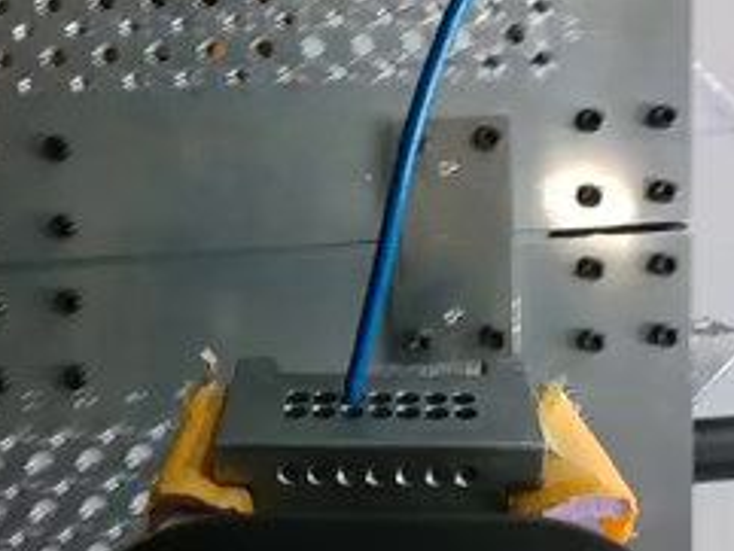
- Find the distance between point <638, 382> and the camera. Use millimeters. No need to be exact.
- 386 mm.
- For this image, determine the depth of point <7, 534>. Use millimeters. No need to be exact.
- 376 mm.
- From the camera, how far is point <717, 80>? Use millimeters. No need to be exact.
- 425 mm.
